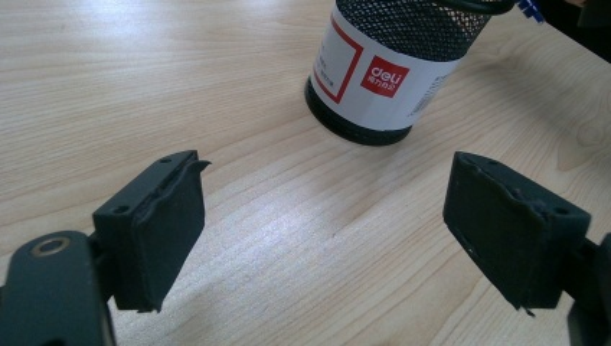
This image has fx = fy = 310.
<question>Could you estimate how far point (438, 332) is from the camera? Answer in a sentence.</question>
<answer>Point (438, 332) lies at roughly 5.9 inches from the camera.</answer>
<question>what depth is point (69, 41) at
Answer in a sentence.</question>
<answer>In this image, the depth of point (69, 41) is roughly 7.8 inches.</answer>
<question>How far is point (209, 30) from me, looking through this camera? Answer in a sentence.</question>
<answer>In this image, the depth of point (209, 30) is roughly 9.4 inches.</answer>
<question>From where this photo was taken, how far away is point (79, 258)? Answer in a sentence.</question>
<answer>From where the picture was taken, point (79, 258) is about 2.4 inches away.</answer>
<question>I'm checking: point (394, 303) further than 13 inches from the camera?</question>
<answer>No</answer>
